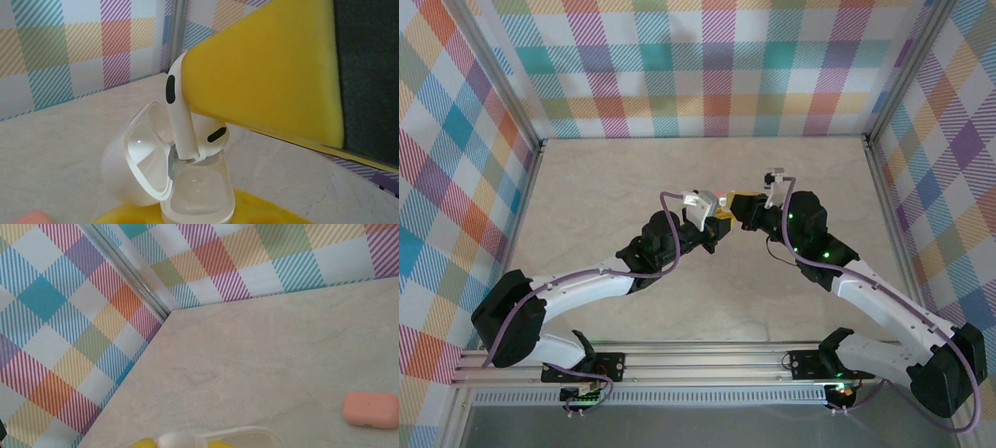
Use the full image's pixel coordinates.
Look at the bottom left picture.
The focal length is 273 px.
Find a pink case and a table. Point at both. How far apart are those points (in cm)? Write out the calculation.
Pink case: pixel (373, 410), depth ≈ 32.5 cm
Table: pixel (271, 346), depth ≈ 52.4 cm
Difference in the image plane ≈ 9.9 cm
Depth difference = 52.4 − 32.5 = 19.9 cm
Total distance = √(difference in the image plane² + depth difference²) = √(9.9² + 19.9²) = 22.2 cm
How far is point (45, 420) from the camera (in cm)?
69.5
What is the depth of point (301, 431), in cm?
38.1
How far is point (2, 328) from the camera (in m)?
0.629
